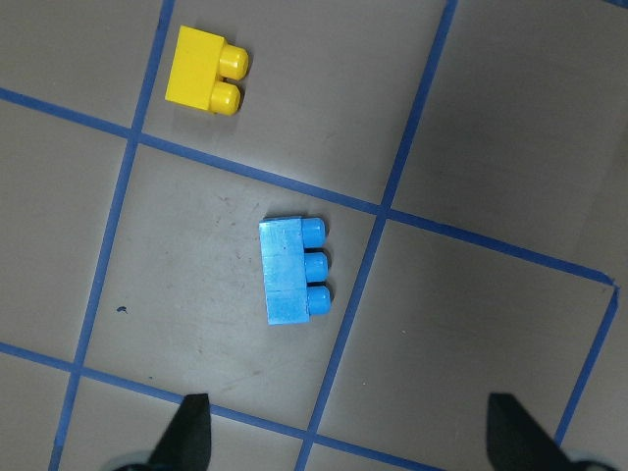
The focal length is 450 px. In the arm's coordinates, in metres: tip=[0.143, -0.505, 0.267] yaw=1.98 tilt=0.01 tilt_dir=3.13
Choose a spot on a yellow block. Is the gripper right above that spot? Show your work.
Yellow block: pixel (206, 59)
Spot straight below the gripper: (330, 268)
Error right in the image ~ -0.101 m
Error up in the image ~ 0.186 m
Image right, in the arm's axes = (cos(yaw), sin(yaw)) = (cos(1.98), sin(1.98)) = (-0.398, 0.917)
Image up, in the arm's axes = (-sin(yaw), cos(yaw)) = (-0.917, -0.398)
Move = error right * image right + error up * image up = -0.101 * (-0.398, 0.917) + 0.186 * (-0.917, -0.398) = (-0.130, -0.167) m
Goal = tip + move = (0.143, -0.505) + (-0.130, -0.167) = (0.013, -0.672) m
Distance to move = sqrt((-0.130)**2 + (-0.167)**2) = 0.212 m
Lined up (within 0.02 m)? 0.212 >= 0.02, so no
